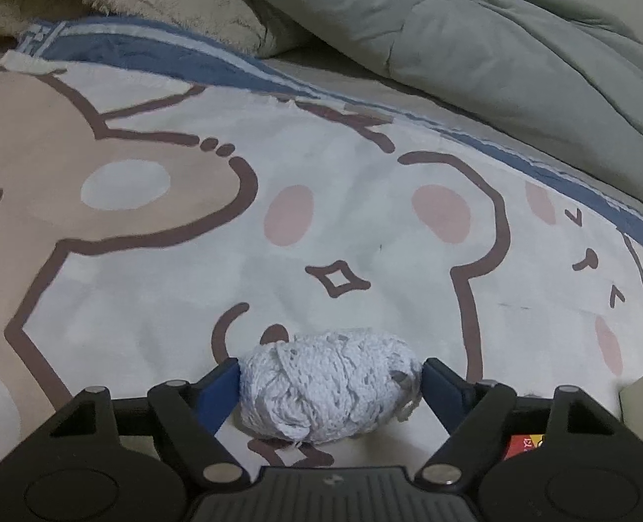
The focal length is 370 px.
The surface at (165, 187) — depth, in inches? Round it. It's about 9 inches away.
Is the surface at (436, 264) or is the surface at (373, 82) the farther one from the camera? My answer is the surface at (373, 82).
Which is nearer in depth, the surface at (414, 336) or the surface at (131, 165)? It's the surface at (414, 336).
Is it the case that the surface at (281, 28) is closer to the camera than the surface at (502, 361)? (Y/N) N.
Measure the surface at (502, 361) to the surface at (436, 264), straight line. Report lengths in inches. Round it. roughly 3 inches
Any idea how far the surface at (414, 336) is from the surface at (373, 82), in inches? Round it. Around 14 inches.
